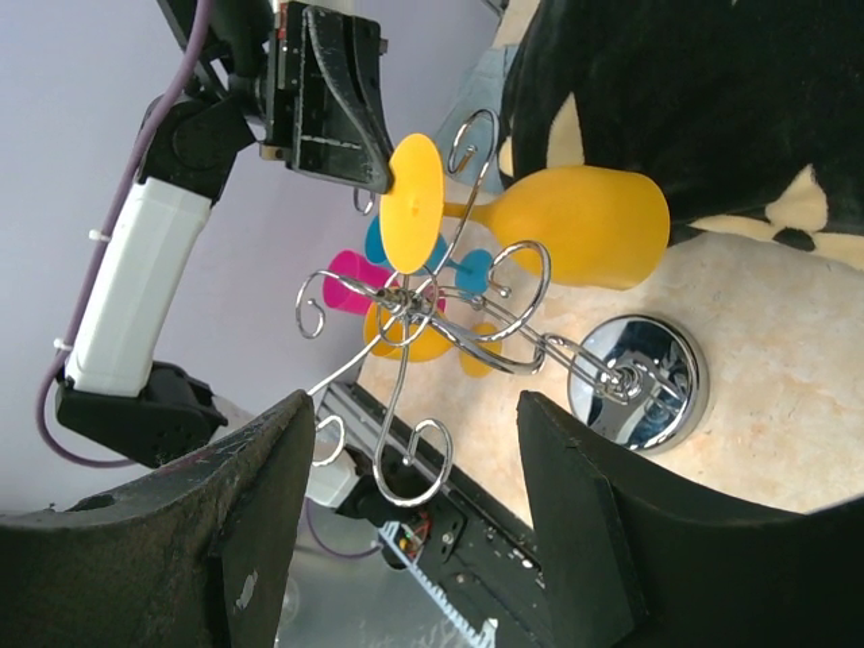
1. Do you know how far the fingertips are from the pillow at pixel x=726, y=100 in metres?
about 0.348m
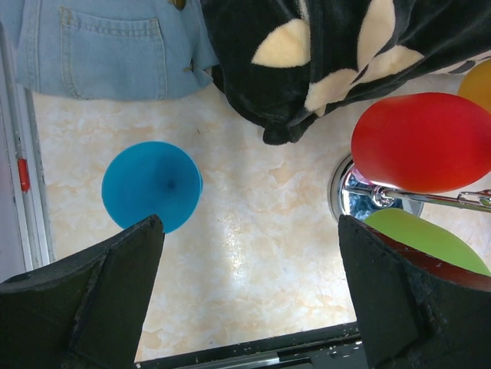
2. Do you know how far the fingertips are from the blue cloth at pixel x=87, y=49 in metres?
about 0.339m
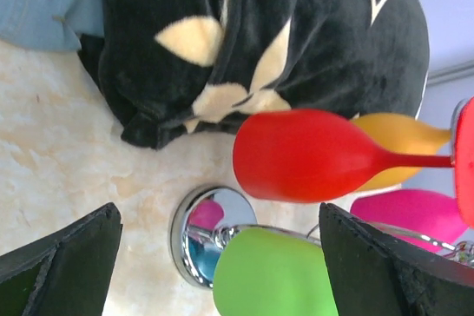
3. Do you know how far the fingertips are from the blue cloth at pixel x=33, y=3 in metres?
about 0.309m
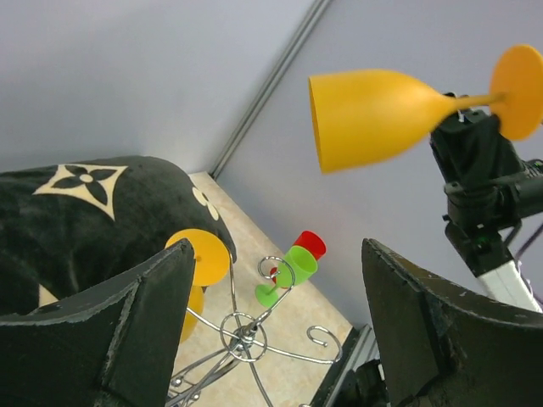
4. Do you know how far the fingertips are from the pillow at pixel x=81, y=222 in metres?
about 0.435m
